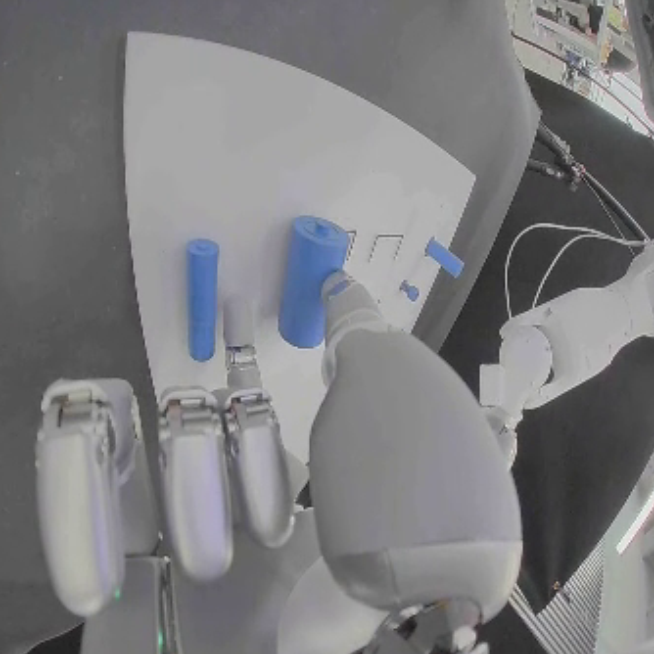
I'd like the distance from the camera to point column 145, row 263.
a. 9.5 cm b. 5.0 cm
a
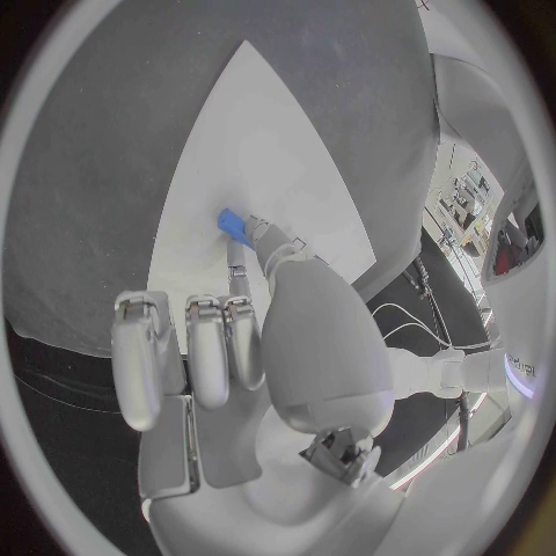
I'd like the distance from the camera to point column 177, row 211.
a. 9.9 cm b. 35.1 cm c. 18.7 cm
a
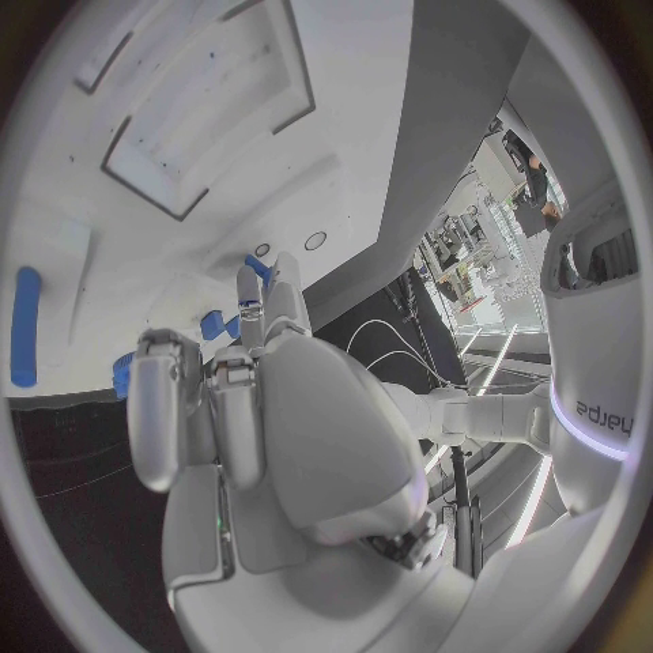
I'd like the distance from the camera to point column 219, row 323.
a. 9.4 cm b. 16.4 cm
b
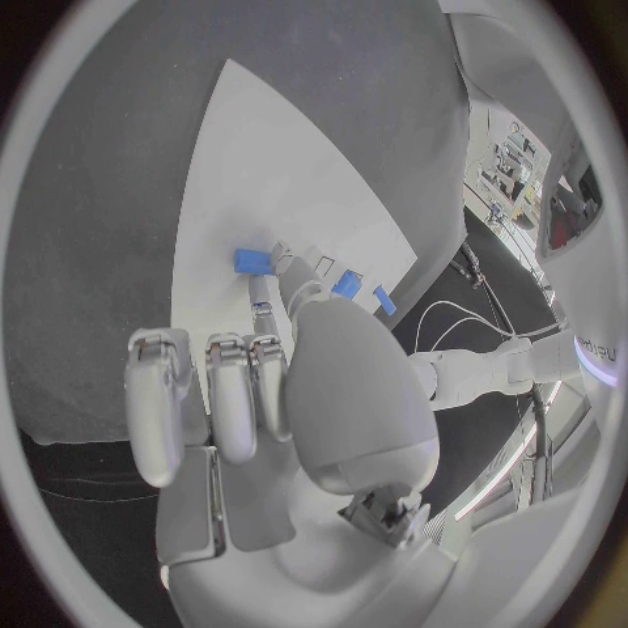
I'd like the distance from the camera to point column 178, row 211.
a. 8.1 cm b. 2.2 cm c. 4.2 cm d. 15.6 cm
a
